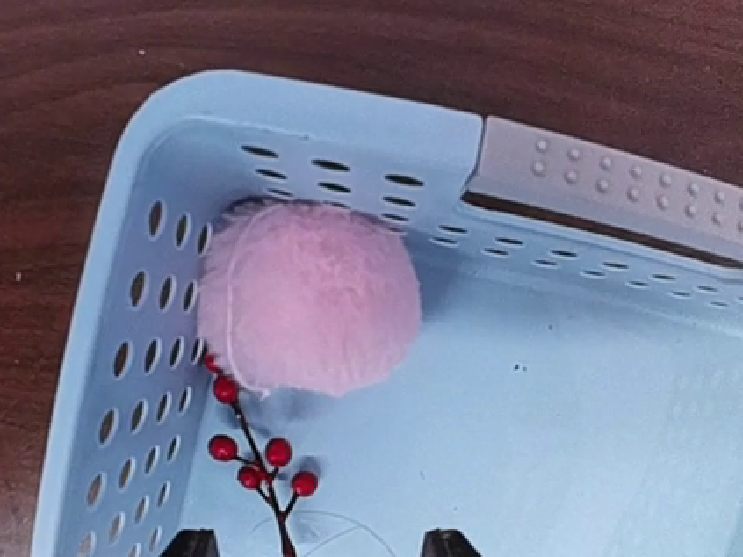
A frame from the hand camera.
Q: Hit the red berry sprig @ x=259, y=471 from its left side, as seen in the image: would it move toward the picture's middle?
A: Yes
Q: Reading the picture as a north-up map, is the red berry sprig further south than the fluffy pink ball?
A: Yes
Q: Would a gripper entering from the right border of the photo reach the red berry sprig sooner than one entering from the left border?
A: No
